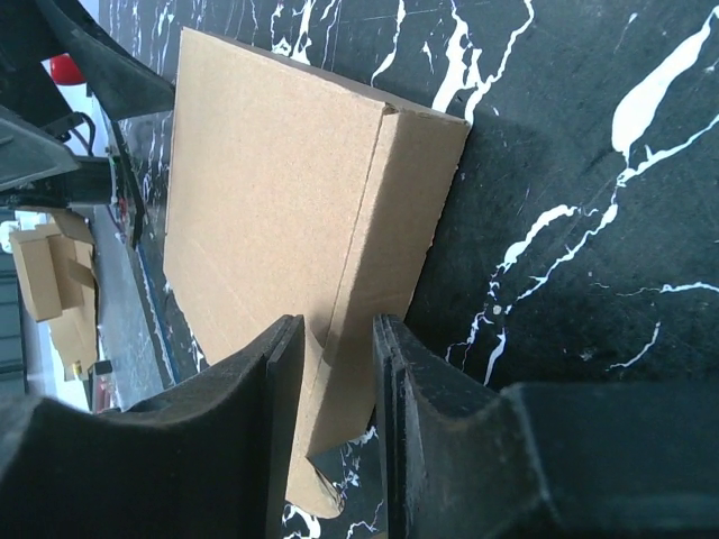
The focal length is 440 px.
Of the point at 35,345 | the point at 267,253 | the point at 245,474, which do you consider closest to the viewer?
the point at 245,474

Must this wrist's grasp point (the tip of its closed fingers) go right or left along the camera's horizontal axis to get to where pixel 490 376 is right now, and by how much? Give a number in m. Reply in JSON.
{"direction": "right", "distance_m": 0.048}

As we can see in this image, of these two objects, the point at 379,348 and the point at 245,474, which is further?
the point at 379,348

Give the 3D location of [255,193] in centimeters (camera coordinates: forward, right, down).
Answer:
(18.1, -4.3, -3.3)

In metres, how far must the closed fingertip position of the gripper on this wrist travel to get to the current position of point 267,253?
0.05

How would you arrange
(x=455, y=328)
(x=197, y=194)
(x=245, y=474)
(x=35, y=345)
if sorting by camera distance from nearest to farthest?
(x=245, y=474), (x=455, y=328), (x=197, y=194), (x=35, y=345)

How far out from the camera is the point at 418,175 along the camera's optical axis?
0.423ft

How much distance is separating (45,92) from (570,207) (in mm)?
359

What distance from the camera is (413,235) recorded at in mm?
141

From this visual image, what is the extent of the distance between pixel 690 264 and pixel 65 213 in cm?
102.1

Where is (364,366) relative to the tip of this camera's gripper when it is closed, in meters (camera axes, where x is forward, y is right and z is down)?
(0.011, 0.010, 0.017)

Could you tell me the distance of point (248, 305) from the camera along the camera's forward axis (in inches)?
7.68

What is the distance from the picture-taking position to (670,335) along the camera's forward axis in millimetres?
96

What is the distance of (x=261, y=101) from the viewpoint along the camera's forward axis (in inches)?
6.76

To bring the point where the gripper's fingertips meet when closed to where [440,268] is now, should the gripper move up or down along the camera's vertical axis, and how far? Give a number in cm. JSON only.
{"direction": "up", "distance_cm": 1.8}

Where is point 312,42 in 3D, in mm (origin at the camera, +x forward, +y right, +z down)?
(199, -22, -105)

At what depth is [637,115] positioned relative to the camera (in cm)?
9.8

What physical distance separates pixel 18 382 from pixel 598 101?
2701 millimetres

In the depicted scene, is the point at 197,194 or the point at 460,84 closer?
the point at 460,84

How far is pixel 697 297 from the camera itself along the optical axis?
0.300 ft

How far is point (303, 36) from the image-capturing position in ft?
0.67

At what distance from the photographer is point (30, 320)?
7.583 ft

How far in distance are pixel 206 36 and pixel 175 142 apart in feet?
0.24

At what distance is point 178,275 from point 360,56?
18.3 cm

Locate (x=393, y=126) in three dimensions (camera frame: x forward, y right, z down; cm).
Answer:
(11.7, 0.9, -3.9)

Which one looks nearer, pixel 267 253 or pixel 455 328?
pixel 455 328

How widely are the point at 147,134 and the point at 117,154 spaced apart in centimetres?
15.5
